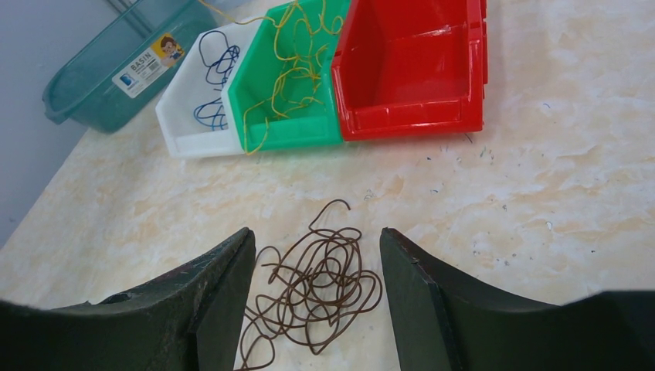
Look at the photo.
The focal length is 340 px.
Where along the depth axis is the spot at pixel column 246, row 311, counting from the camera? 29.7 cm
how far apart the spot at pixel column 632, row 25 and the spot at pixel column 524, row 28 8.2 cm
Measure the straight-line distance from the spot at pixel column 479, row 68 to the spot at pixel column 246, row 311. 27.6 cm
